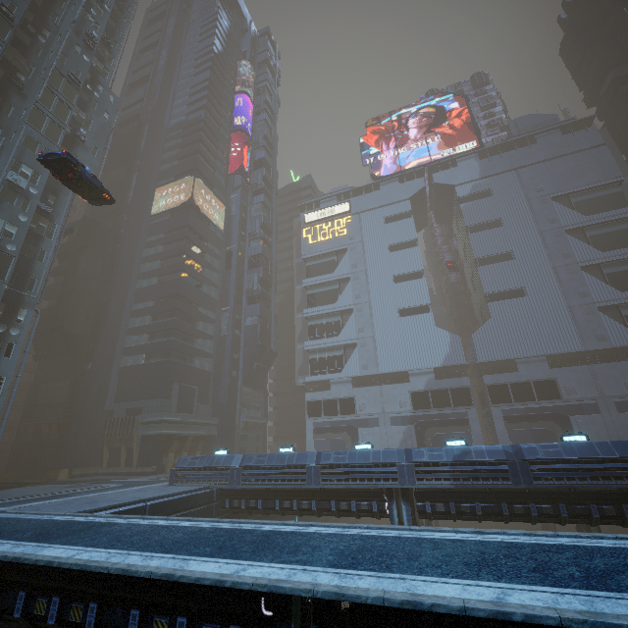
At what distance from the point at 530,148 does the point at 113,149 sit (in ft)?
239

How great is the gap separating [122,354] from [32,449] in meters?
14.1

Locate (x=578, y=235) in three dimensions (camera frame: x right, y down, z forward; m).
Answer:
(37.37, -11.02, 44.38)

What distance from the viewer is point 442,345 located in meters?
45.3

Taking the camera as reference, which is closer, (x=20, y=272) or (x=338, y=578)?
(x=338, y=578)

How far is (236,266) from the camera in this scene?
54.8 m

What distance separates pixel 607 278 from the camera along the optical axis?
4141 centimetres

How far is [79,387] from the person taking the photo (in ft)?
131

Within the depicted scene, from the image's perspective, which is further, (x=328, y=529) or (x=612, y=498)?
(x=612, y=498)

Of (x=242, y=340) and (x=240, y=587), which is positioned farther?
(x=242, y=340)

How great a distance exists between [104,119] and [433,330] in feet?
167

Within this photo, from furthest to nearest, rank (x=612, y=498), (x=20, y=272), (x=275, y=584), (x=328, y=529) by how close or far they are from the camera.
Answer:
(x=20, y=272) > (x=612, y=498) > (x=328, y=529) > (x=275, y=584)

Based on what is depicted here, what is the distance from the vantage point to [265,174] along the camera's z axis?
2569 inches

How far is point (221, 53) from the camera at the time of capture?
6950cm

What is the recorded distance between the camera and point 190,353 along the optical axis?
44.4m

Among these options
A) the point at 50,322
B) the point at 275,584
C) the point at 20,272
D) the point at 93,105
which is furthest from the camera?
the point at 50,322

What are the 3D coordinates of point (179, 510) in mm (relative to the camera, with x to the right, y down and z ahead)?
(-8379, 12218, 19500)

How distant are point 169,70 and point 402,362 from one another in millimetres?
75533

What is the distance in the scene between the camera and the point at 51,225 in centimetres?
3036

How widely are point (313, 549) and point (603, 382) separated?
149ft

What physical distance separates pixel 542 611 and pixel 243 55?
104 m

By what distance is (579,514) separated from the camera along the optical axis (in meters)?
16.2

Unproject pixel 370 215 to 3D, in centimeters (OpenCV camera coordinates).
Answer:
(1038, -1814, 5775)
